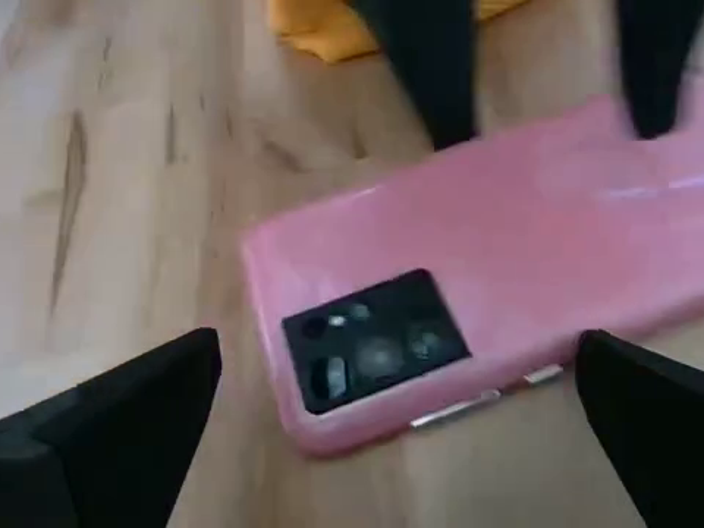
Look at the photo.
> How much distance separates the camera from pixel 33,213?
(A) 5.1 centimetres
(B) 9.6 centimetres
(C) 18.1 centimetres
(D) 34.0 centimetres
C
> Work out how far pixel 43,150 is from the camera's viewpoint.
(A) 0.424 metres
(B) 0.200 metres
B
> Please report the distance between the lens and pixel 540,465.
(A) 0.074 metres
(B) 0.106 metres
B
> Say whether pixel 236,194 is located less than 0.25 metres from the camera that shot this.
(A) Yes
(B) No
A
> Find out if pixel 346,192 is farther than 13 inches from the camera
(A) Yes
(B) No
B
